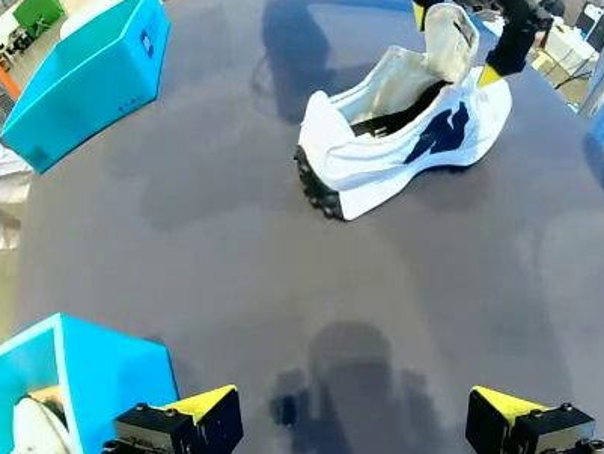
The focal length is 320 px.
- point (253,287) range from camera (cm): 29.9
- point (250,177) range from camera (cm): 36.1
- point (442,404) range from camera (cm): 22.1
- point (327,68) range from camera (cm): 44.0
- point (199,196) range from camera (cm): 36.1
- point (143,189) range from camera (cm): 38.7
